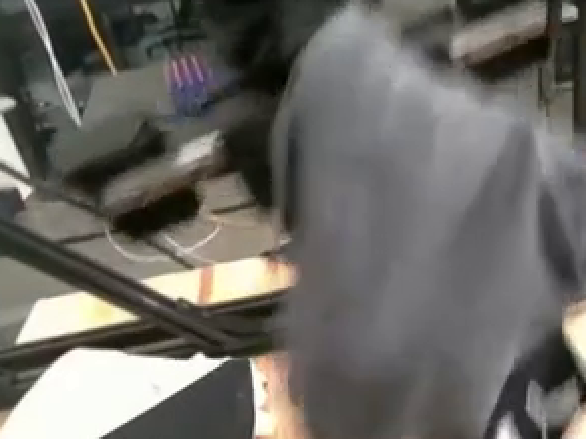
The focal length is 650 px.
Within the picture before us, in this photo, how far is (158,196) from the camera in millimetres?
246

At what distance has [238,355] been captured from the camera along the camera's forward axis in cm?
58.4

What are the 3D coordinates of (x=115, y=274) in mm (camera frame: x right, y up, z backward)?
(-142, -47, -552)

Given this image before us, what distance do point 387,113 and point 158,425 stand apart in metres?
0.09

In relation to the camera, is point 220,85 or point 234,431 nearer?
point 234,431

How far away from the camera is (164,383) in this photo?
501 millimetres

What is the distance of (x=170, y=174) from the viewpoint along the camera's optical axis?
244 millimetres

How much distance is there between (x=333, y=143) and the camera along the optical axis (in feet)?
0.47

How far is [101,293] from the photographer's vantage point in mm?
550

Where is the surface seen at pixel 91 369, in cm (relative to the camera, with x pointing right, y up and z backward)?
(-15.0, -11.5, -50.7)

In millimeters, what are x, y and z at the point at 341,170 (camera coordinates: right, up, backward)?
(11, 11, -144)

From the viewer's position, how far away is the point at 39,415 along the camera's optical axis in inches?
19.23

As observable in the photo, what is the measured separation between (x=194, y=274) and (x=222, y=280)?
0.05 meters

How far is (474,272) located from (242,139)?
0.350 ft

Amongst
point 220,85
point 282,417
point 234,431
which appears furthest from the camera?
point 282,417

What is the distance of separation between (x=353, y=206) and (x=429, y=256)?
0.02 m

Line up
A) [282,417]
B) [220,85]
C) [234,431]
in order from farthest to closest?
[282,417] → [220,85] → [234,431]

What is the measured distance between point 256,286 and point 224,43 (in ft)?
1.57

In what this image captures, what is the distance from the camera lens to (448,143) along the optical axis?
0.14 m

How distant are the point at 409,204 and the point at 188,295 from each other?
22.84 inches

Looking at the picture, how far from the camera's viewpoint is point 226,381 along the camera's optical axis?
0.10 metres

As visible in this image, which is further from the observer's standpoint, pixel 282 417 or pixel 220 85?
pixel 282 417
